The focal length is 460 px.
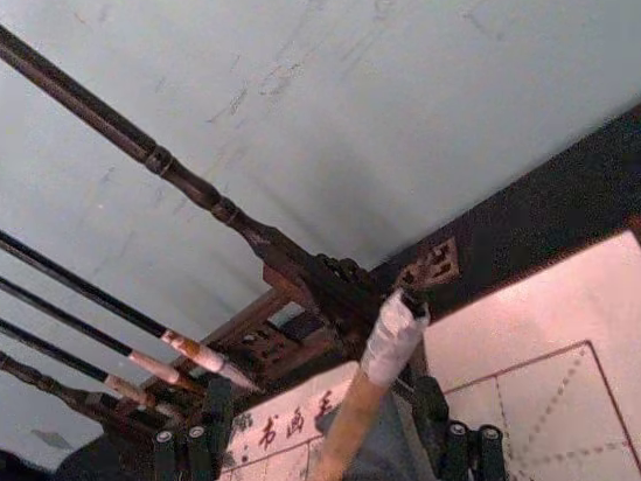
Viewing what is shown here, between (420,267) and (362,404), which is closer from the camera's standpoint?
(362,404)

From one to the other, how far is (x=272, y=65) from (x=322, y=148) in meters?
0.069

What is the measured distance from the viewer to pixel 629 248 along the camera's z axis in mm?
237

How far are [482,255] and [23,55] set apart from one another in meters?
0.282

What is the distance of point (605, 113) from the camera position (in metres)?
0.304

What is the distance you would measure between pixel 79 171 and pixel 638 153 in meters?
0.395

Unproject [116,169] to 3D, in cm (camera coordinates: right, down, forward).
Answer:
(-16.7, -5.8, 36.8)

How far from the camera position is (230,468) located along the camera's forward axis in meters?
0.394

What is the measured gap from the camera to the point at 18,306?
513 millimetres

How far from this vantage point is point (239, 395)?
13.29 inches

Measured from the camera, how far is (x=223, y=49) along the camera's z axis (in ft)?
0.971

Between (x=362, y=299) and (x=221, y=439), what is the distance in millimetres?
157

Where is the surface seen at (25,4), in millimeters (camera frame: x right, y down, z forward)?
(-188, -150, 284)

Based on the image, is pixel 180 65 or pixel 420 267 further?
pixel 420 267

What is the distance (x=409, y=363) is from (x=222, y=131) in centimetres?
20.8

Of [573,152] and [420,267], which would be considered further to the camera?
[420,267]

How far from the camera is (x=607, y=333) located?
22.2 centimetres

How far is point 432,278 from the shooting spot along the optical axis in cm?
33.6

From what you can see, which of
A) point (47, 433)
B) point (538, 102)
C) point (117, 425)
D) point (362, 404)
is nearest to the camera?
point (362, 404)

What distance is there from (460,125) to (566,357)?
0.542 ft

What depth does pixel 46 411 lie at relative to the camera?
69.6 cm

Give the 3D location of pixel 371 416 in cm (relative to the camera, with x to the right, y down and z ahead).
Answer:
(1.9, 6.4, 16.7)

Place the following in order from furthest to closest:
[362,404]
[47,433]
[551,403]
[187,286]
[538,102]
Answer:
1. [47,433]
2. [187,286]
3. [538,102]
4. [551,403]
5. [362,404]
